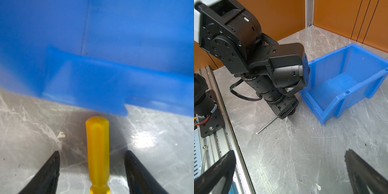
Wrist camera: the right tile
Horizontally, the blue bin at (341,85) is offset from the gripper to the right.
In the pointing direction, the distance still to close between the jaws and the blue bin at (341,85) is 32.1cm.
